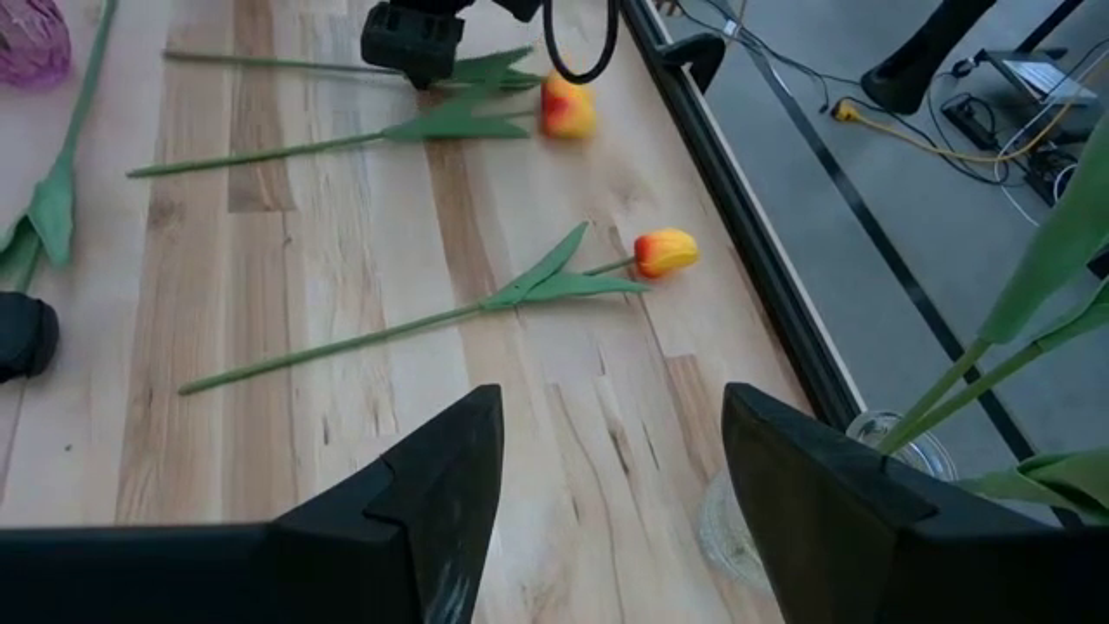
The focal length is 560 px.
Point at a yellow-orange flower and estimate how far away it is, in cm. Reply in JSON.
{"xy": [667, 252], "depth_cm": 39.0}
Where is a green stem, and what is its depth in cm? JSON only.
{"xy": [903, 434], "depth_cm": 21.8}
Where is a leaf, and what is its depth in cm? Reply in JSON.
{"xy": [510, 295], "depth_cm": 36.3}
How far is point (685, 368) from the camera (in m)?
0.38
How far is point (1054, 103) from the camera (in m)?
2.36
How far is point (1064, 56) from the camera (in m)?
2.72
